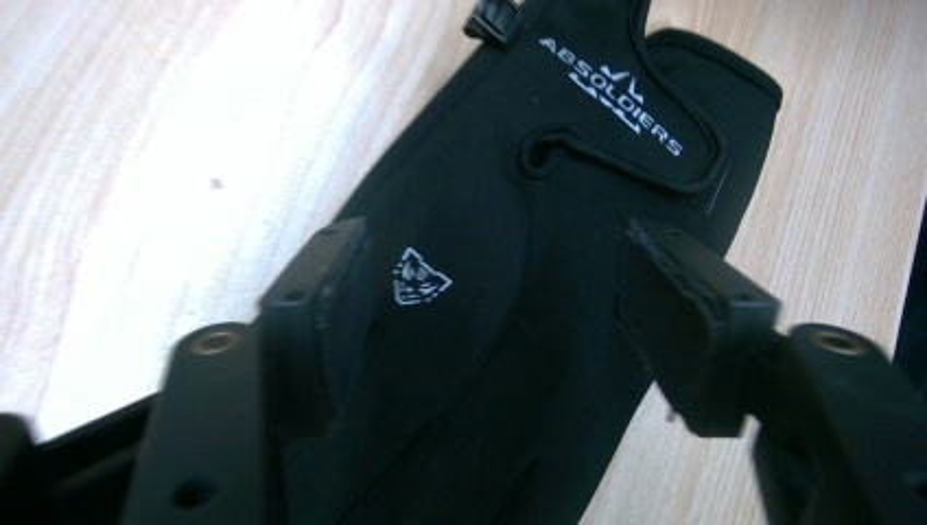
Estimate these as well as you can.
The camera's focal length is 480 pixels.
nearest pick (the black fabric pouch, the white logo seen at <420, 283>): The white logo
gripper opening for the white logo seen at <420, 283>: 1.1 cm
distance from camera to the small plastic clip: 13.2 cm
